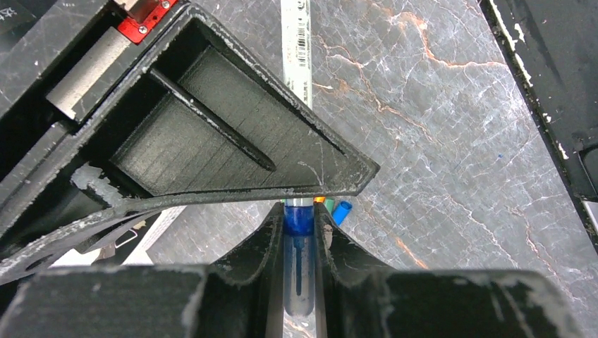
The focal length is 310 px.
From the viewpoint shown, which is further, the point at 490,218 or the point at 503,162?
the point at 490,218

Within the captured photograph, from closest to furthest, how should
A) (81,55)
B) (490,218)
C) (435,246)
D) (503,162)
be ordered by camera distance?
1. (81,55)
2. (503,162)
3. (490,218)
4. (435,246)

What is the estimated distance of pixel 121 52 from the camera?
0.087 metres

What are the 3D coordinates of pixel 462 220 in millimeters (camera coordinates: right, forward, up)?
(164, 314, -52)

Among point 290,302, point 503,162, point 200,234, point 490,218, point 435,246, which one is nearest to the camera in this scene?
point 290,302

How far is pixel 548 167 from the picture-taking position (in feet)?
0.864

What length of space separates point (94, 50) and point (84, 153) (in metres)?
0.030

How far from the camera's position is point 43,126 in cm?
9.1

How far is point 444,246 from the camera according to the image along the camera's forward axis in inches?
13.12

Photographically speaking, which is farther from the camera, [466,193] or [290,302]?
[466,193]

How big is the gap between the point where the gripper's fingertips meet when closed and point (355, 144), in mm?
204

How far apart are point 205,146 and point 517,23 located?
0.267 meters

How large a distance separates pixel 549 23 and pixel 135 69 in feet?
0.945

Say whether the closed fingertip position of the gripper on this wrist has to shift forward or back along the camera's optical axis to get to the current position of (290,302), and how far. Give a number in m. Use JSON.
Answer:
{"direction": "back", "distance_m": 0.029}

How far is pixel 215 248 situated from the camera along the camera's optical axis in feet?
1.734

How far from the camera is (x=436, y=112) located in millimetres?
290

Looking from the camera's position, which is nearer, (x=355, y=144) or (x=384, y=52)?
(x=384, y=52)

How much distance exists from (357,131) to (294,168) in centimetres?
23.9

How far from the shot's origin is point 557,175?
26.3 cm

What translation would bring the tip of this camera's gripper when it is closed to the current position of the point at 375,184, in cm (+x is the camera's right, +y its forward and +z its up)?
(8.3, 19.6, 0.3)

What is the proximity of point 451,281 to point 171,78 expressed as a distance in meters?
0.098

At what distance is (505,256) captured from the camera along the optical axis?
0.307 metres

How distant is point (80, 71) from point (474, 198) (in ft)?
1.057

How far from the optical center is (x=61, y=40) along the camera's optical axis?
3.15 inches

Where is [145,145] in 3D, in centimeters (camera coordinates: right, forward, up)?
(-5.3, 10.2, 0.8)

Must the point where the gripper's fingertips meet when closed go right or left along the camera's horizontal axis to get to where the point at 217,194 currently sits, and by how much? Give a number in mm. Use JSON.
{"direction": "left", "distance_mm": 27}

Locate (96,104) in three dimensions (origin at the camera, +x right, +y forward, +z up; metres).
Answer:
(-0.059, 0.087, 0.019)
